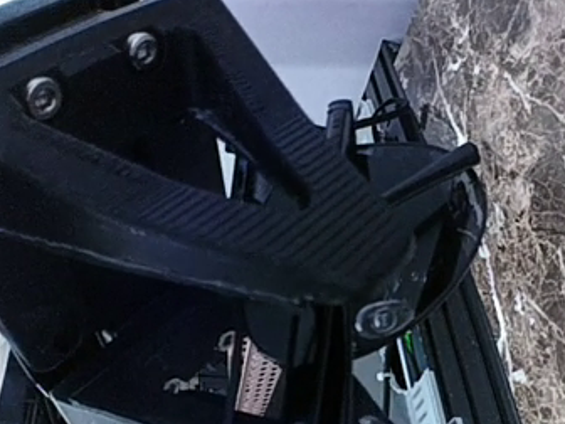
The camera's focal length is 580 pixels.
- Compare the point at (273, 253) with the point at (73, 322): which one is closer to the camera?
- the point at (273, 253)
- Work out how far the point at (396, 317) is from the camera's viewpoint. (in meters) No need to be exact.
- 0.11 metres
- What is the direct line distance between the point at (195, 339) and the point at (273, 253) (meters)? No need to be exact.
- 0.06 metres
